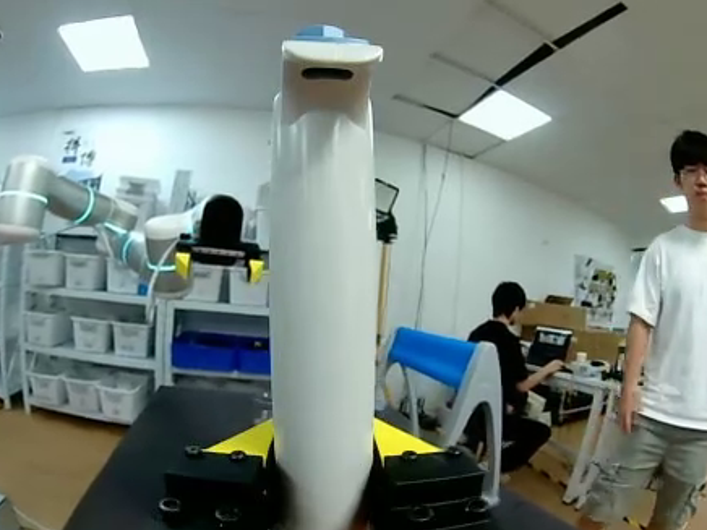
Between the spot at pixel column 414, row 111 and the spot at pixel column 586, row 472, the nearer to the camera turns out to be the spot at pixel column 586, row 472.
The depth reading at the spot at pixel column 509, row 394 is five feet.
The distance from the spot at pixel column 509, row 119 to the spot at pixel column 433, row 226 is four feet.
